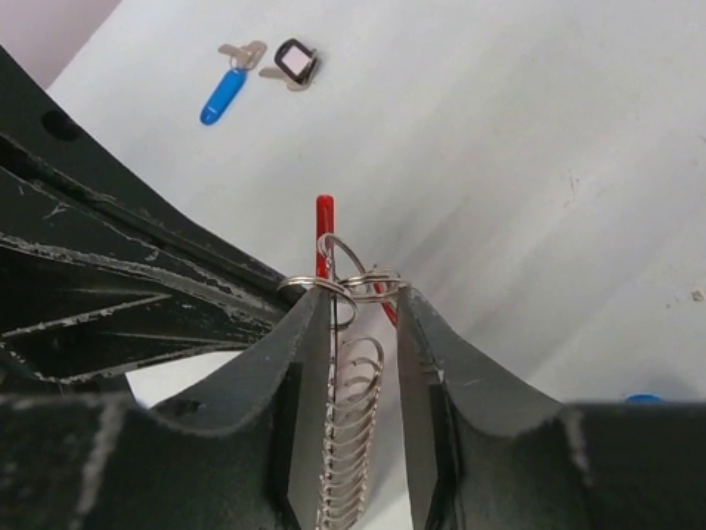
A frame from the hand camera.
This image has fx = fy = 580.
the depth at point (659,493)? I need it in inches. Somewhere near 1.2 in.
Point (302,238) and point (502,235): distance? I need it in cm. Roughly 11.7 cm in a straight line.
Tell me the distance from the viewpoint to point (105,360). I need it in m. I'd estimate 0.168 m.
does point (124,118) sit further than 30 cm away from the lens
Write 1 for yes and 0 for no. 1
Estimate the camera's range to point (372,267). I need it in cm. Somewhere near 29.5 cm.
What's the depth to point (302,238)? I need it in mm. About 328 mm.
